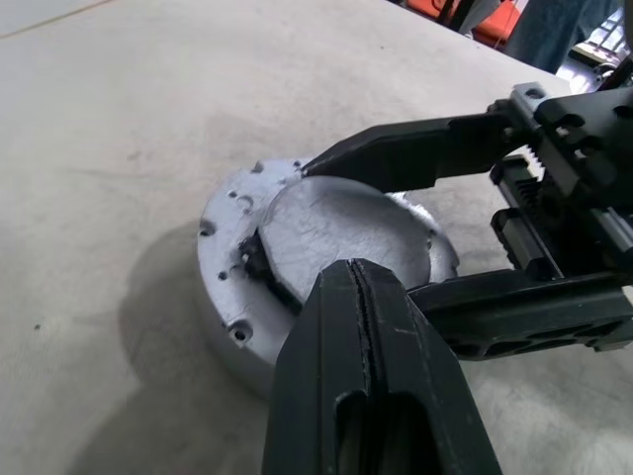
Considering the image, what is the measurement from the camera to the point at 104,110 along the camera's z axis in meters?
0.177

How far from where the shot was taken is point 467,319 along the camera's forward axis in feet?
0.307

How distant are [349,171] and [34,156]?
122 millimetres

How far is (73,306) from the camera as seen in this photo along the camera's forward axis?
119mm

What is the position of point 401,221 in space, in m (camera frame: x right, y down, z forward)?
(0.029, -0.007, 0.132)

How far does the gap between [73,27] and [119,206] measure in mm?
135

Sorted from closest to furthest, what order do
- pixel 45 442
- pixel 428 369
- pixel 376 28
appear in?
pixel 428 369, pixel 45 442, pixel 376 28

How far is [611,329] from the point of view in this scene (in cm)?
9.6

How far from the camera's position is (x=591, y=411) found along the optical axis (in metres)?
0.154

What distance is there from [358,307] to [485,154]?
98 millimetres

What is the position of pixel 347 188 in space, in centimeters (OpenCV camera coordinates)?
(1.2, -1.8, 13.7)

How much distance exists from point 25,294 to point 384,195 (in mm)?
119

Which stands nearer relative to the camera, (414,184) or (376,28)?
(414,184)

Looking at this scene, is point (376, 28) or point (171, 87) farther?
point (376, 28)

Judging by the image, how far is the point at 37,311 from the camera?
0.378 ft

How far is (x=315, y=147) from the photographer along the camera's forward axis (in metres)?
0.207

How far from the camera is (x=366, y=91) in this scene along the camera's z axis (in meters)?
0.265

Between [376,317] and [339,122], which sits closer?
[376,317]

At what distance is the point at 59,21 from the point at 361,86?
0.596ft

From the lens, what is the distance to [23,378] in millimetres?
104

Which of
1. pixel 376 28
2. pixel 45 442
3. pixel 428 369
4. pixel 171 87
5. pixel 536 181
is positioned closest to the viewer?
pixel 428 369

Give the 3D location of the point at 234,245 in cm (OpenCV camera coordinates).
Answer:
(-2.4, 0.1, 11.6)

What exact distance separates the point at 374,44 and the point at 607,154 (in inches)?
10.44
